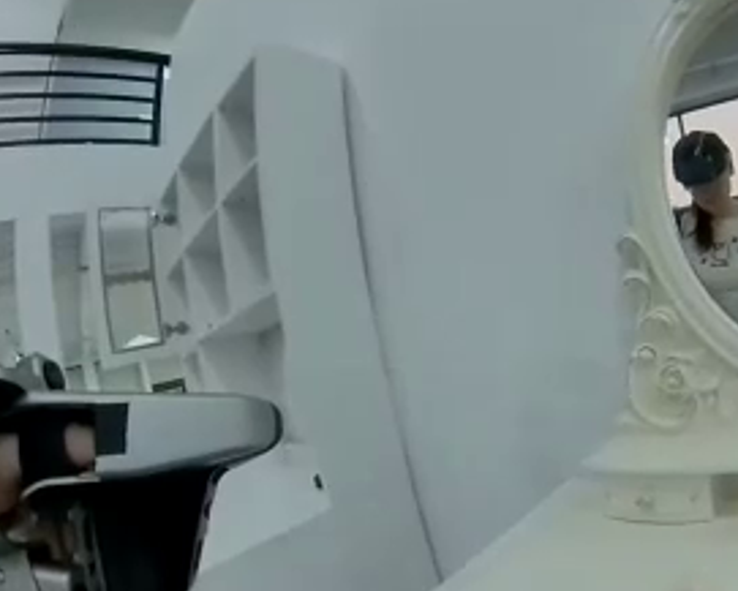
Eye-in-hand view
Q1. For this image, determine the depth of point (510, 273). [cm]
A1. About 76.4 cm.

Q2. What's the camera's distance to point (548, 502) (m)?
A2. About 0.581 m.

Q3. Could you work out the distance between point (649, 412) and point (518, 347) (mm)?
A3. About 294 mm.

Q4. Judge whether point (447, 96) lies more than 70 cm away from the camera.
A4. Yes.

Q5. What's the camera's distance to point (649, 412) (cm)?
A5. About 50.1 cm.

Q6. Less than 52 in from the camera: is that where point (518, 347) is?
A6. Yes.

